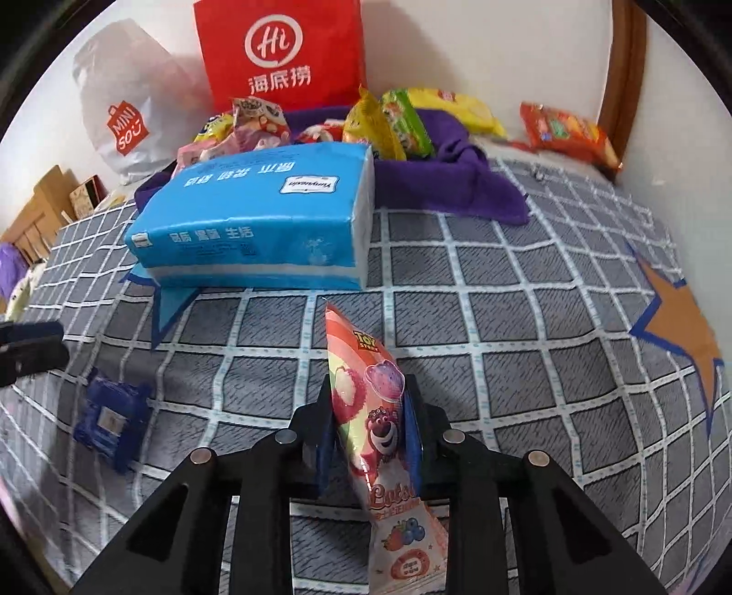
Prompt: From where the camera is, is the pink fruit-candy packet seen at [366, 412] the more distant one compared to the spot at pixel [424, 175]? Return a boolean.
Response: false

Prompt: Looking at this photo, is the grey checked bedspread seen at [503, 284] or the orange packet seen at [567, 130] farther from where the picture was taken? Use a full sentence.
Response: For the grey checked bedspread seen at [503, 284] versus the orange packet seen at [567, 130], the deeper object is the orange packet.

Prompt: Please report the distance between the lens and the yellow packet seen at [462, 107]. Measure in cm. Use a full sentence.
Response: Relative to the camera, the yellow packet seen at [462, 107] sits at a depth of 30.9 cm.

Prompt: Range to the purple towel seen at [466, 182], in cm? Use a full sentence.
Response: The purple towel seen at [466, 182] has a depth from the camera of 17.9 cm.

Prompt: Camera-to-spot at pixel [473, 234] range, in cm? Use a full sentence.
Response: Looking through the camera, the spot at pixel [473, 234] is about 18.6 cm away.

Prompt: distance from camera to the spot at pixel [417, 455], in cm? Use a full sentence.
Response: The camera is separated from the spot at pixel [417, 455] by 7.4 cm.

